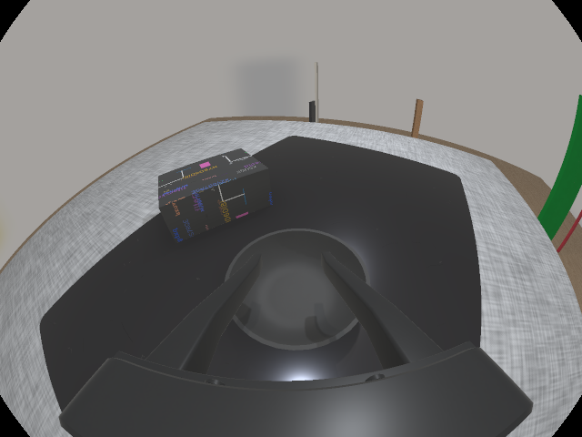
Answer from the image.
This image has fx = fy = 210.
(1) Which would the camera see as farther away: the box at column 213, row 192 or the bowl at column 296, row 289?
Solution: The box
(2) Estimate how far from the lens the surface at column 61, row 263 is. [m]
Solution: 0.182 m
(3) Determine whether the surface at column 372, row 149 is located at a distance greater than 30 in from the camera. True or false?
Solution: False
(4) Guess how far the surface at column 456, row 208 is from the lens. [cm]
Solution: 24.1 cm
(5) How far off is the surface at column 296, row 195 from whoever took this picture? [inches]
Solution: 10.9 in
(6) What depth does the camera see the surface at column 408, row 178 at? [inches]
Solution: 12.1 in
